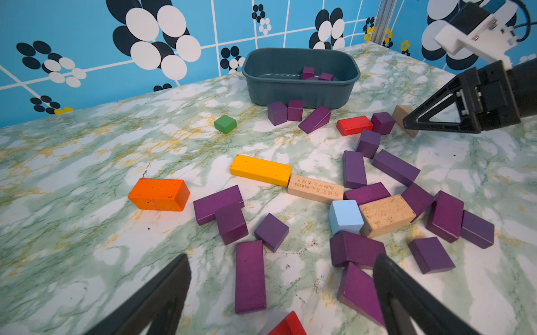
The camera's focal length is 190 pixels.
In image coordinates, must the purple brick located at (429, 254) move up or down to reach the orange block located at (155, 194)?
up

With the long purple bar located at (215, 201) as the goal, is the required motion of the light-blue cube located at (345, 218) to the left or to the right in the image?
left

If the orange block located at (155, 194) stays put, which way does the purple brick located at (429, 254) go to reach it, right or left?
left

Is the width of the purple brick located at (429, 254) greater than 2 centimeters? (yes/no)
yes

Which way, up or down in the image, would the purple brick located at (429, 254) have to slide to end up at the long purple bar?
up

